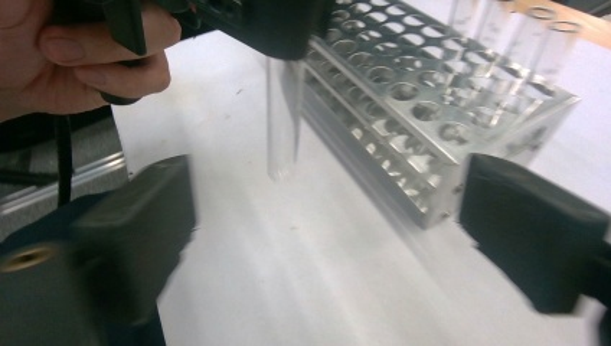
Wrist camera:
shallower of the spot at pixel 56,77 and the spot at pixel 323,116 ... spot at pixel 56,77
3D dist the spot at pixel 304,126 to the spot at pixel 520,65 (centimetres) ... 17.4
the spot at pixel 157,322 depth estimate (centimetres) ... 20.2
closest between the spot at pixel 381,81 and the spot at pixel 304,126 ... spot at pixel 381,81
